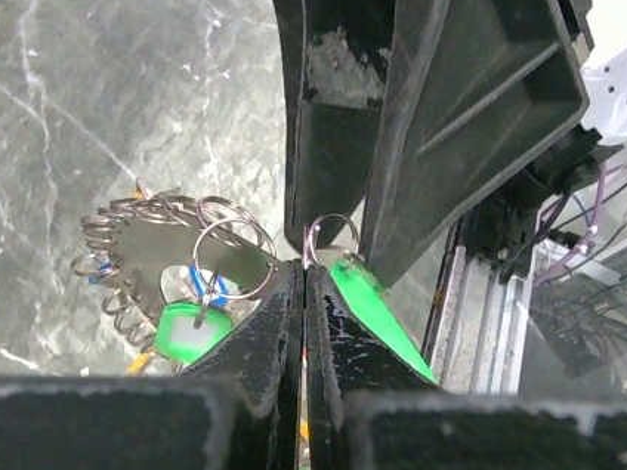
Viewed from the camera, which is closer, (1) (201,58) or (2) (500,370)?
(2) (500,370)

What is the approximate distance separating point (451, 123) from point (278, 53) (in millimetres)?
522

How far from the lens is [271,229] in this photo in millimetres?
541

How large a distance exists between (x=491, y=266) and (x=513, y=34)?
46.5 cm

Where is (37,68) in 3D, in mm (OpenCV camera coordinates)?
(-263, -159, 541)

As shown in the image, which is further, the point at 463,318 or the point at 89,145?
the point at 463,318

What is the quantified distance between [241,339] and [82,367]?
393 millimetres

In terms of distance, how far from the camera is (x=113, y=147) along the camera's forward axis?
528mm

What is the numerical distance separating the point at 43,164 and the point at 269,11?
1.051ft

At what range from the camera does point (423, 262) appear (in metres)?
0.575

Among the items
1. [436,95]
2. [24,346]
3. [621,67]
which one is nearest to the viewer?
[436,95]

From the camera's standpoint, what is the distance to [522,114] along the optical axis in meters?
0.171

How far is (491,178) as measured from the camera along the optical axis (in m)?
0.165

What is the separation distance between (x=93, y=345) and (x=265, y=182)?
21.4 centimetres

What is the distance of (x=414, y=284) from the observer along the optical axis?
56.1cm

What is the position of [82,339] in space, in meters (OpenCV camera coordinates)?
(-0.179, 0.080, 0.450)

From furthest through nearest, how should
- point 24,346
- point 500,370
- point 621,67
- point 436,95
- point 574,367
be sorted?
point 574,367, point 500,370, point 621,67, point 24,346, point 436,95

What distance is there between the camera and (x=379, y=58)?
18.2 cm

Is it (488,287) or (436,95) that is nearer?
(436,95)

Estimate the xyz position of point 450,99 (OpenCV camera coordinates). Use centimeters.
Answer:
(3.7, -3.7, 15.6)

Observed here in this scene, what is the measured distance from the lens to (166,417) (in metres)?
0.033

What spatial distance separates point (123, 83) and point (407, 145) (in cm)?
47.9

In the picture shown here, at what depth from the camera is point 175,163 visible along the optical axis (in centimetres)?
54.1
